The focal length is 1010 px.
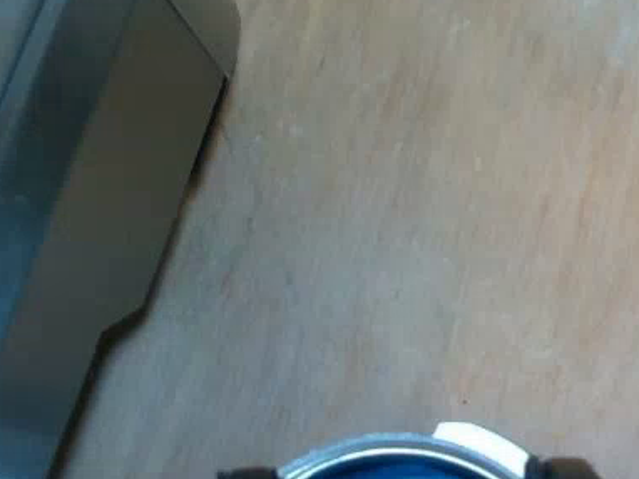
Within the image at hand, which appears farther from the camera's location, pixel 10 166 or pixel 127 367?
pixel 127 367

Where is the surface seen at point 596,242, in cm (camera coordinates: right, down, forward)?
(5.9, 0.0, 21.3)

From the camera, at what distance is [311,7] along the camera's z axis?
23.9 cm

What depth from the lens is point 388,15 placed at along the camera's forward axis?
0.776ft

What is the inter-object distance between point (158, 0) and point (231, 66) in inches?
1.21

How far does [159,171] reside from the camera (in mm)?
215

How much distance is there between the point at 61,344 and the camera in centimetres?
19.1

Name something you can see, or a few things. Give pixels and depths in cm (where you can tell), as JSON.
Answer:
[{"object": "wooden table", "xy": [582, 148], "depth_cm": 22.1}, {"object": "metal holder", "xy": [474, 441]}]

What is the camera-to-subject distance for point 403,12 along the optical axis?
236 millimetres

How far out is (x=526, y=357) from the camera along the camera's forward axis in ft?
0.675

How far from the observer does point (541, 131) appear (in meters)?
0.223

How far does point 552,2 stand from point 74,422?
0.459 feet

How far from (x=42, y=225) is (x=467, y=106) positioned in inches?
3.79

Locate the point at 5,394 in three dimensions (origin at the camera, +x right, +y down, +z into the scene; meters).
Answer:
(-0.054, 0.027, 0.177)

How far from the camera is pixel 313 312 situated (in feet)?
0.698

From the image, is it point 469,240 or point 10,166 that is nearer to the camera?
point 10,166

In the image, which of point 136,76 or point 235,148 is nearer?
point 136,76

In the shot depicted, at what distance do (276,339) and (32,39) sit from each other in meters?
0.074
